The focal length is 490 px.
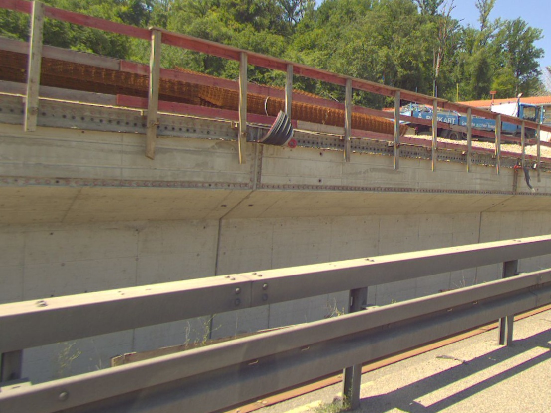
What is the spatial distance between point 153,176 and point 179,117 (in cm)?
103

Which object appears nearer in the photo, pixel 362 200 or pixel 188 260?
pixel 188 260

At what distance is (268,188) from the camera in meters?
9.50

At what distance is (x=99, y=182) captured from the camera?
25.4 feet

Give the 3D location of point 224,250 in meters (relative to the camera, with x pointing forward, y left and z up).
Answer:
(10.35, 1.02, -0.87)

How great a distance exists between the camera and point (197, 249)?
1001cm

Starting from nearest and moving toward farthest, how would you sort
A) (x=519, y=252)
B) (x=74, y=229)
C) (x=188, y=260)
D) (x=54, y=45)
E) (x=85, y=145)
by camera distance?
(x=54, y=45)
(x=85, y=145)
(x=74, y=229)
(x=188, y=260)
(x=519, y=252)

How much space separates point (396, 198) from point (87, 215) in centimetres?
708

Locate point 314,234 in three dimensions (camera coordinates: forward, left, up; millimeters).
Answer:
(11684, -941, -633)

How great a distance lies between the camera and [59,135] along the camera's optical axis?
7.37 m

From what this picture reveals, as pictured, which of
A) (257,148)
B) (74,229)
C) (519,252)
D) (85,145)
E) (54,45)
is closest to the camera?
(54,45)

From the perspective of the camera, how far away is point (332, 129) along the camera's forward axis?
33.3ft

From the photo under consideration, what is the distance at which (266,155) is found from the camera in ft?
30.9

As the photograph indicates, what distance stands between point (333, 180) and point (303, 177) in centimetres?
81

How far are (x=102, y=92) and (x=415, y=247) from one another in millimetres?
9378

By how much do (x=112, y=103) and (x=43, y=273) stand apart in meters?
2.90

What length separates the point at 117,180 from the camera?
25.9 feet

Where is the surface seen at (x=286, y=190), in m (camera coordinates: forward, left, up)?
(9.85, -0.25, 0.30)

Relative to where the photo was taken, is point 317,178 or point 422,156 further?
point 422,156

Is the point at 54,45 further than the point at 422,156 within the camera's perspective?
No

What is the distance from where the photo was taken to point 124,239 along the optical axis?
361 inches

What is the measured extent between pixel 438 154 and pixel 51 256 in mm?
9179

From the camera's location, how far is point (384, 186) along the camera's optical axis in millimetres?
11448
